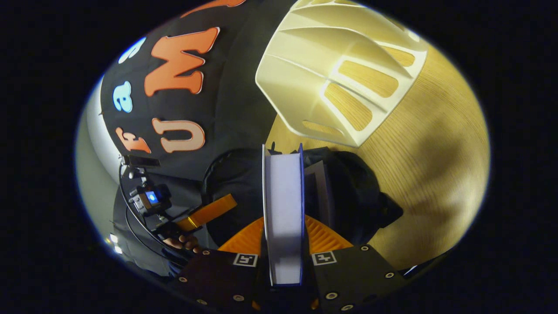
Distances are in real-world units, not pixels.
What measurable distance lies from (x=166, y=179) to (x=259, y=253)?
1.153m

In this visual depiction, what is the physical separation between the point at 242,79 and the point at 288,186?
56.2 cm

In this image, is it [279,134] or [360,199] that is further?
[279,134]

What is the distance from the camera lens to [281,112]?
18.8 cm

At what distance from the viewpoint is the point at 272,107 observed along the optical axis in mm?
655

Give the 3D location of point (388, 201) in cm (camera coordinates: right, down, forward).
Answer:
(14.6, 6.1, 13.8)

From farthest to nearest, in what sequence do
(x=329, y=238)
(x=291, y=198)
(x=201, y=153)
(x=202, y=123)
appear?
(x=201, y=153) > (x=202, y=123) > (x=291, y=198) > (x=329, y=238)

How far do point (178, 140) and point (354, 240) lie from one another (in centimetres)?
90.5

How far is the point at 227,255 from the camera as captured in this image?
0.064 metres

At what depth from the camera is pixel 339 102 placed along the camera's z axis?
0.259 metres

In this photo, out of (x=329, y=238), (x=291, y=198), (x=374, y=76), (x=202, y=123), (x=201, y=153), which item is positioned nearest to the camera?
(x=329, y=238)

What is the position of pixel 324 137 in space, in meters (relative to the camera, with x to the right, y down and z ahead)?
(0.061, -0.038, 0.184)

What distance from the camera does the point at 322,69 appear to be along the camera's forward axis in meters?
0.268

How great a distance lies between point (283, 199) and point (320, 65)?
1.154 feet

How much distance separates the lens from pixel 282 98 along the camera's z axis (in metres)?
0.232

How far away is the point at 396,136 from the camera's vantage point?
14.0 centimetres

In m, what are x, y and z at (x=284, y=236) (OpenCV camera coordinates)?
(0.005, 0.076, 0.110)

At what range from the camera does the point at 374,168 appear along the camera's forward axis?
177mm

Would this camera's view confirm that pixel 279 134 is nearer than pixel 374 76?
No

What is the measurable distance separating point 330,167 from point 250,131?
2.038ft

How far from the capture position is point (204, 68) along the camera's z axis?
0.365 metres

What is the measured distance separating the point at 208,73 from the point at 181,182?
0.888 metres

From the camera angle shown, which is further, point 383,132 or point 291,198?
point 383,132
